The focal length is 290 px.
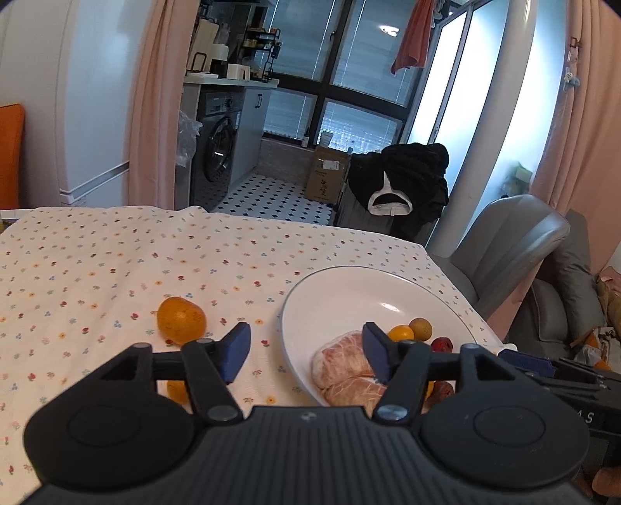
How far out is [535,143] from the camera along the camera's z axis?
0.897 m

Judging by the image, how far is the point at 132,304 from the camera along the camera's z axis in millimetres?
241

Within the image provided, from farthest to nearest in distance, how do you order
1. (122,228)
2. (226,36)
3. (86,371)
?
(226,36) > (122,228) > (86,371)

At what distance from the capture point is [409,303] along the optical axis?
310 mm

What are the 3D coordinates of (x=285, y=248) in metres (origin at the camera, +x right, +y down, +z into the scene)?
(-0.031, -0.016, 0.401)

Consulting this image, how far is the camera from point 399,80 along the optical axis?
2184mm

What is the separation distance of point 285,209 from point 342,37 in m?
1.716

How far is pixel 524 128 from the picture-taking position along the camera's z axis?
34.81 inches

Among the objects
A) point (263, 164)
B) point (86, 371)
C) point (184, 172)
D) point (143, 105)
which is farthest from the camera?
point (263, 164)

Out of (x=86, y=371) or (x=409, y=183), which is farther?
(x=409, y=183)

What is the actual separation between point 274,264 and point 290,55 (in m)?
2.691

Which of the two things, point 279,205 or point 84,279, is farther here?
point 279,205

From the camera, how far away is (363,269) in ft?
1.066

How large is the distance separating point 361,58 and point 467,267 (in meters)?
2.139

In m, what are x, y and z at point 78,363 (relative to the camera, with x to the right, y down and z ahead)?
(-0.191, 0.086, 0.173)

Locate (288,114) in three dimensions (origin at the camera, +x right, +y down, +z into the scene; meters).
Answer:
(-0.184, -1.399, 2.543)

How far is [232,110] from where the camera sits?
1681 mm

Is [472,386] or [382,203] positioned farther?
[382,203]

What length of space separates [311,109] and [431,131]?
1213mm

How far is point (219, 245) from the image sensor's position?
0.354m

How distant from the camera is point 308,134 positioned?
2582 millimetres

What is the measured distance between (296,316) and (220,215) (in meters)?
0.244

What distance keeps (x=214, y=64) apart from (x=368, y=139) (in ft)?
5.181
